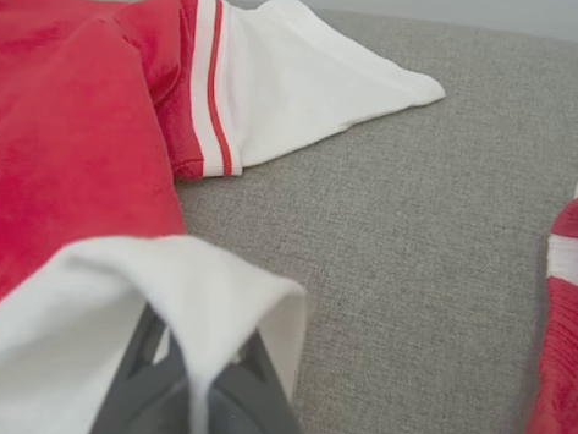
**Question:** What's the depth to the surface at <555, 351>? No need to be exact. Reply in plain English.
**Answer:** The surface at <555, 351> has a depth from the camera of 18 centimeters.

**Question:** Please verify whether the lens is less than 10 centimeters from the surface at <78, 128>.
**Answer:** No.

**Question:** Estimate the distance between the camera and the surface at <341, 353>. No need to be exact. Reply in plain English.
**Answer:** Seen from the camera, the surface at <341, 353> lies at a depth of 20 centimeters.

